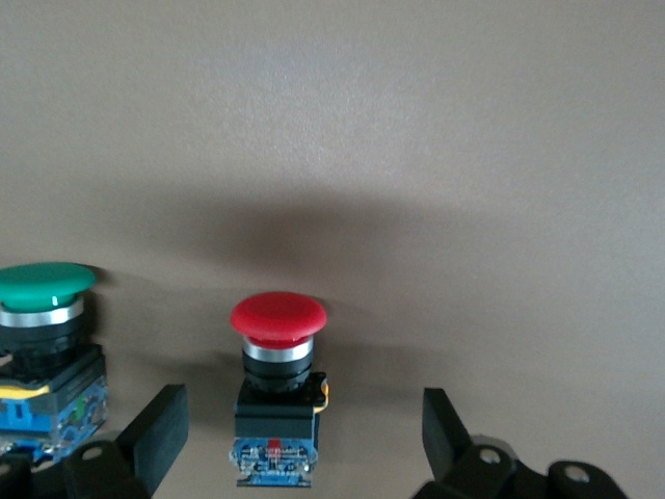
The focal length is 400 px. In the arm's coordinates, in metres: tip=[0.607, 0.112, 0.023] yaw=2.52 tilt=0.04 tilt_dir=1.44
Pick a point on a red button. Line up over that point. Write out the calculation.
Red button: pixel (275, 390)
Going straight down, the gripper lands at: (309, 392)
Gap right in the picture: about -0.014 m
Gap up in the picture: about 0.004 m
Picture right, in the arm's axes = (cos(yaw), sin(yaw)) = (cos(2.52), sin(2.52)) = (-0.813, 0.582)
Picture up, in the arm's axes = (-sin(yaw), cos(yaw)) = (-0.582, -0.813)
Move = gap right * picture right + gap up * picture up = -0.014 * (-0.813, 0.582) + 0.004 * (-0.582, -0.813) = (0.009, -0.011) m
Goal = tip + move = (0.607, 0.112) + (0.009, -0.011) = (0.616, 0.101) m
Distance to move = sqrt(0.009^2 + (-0.011)^2) = 0.014 m
Already lined up (within 0.02 m)? 0.014 < 0.02, so yes
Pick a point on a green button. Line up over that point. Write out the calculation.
Green button: pixel (42, 348)
Going straight down, the gripper lands at: (309, 392)
Gap right in the picture: about -0.104 m
Gap up in the picture: about 0.024 m
Picture right, in the arm's axes = (cos(yaw), sin(yaw)) = (cos(2.52), sin(2.52)) = (-0.813, 0.582)
Picture up, in the arm's axes = (-sin(yaw), cos(yaw)) = (-0.582, -0.813)
Move = gap right * picture right + gap up * picture up = -0.104 * (-0.813, 0.582) + 0.024 * (-0.582, -0.813) = (0.071, -0.080) m
Goal = tip + move = (0.607, 0.112) + (0.071, -0.080) = (0.678, 0.032) m
Distance to move = sqrt(0.071^2 + (-0.080)^2) = 0.107 m
Already lined up (within 0.02 m)? 0.107 >= 0.02, so no
